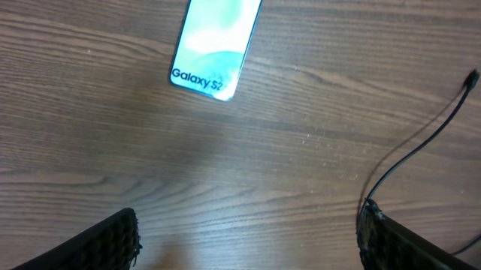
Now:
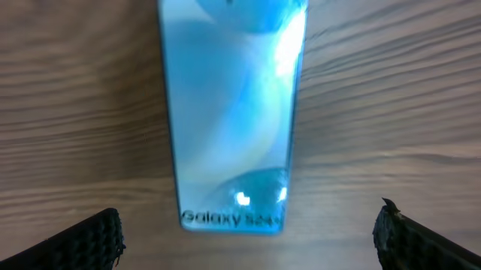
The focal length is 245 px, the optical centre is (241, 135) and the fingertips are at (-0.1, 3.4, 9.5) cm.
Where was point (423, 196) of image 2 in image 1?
[309, 100]
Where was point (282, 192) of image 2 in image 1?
[237, 70]
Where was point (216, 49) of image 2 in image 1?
out of view
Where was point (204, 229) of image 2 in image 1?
[183, 86]
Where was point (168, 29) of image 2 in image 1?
out of view
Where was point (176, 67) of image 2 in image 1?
out of view
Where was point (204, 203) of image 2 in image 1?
[189, 67]
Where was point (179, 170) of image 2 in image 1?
[181, 41]
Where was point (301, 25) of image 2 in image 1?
out of view
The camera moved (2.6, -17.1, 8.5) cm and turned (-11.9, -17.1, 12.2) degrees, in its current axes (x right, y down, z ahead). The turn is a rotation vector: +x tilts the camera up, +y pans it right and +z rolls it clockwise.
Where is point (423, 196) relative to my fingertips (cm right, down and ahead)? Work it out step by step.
Same point in image 1: (309, 100)
Lens distortion: small
Corrected for the turn = (309, 100) rotated by (11.9, 17.1, -12.2) degrees = (388, 11)
Parallax in y = 11 - 196 = -185 px
Pixels from centre = 11 - 135 = -124 px
Depth = (focal length * move down - pixels from centre * move ahead) / parallax = (245 * (-17.1) - (-124) * 8.5) / (-185) = (-4189.5 - (-1054)) / (-185) = -3135.5 / (-185) = 16.9 cm
Right of the camera: about 12.7 cm
Down from the camera: about 4.3 cm
From the fingertips = (right, down, depth) - fingertips = (12.7, 4.3, 16.9) - (-0.1, 3.4, 9.5) = (12.8, 0.9, 7.4) cm
If I closed now, would that point be between the fingertips? no
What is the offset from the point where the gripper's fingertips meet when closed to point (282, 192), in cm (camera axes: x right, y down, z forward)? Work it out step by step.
Same point in image 1: (237, 70)
Lens distortion: small
Corrected for the turn = (237, 70) rotated by (11.9, 17.1, -12.2) degrees = (293, 3)
Parallax in y = 3 - 192 = -189 px
Pixels from centre = 3 - 135 = -132 px
Depth = (focal length * move down - pixels from centre * move ahead) / parallax = (245 * (-17.1) - (-132) * 8.5) / (-189) = (-4189.5 - (-1122)) / (-189) = -3067.5 / (-189) = 16.2 cm
Right of the camera = (x - centre x) * depth / focal length = (282 - 241) * 16.2 / 245 = 2.7 cm
Down from the camera = (y - centre y) * depth / focal length = (192 - 135) * 16.2 / 245 = 3.8 cm
From the fingertips = (right, down, depth) - fingertips = (2.7, 3.8, 16.2) - (-0.1, 3.4, 9.5) = (2.8, 0.4, 6.7) cm
If I closed now, would that point be between the fingertips? no
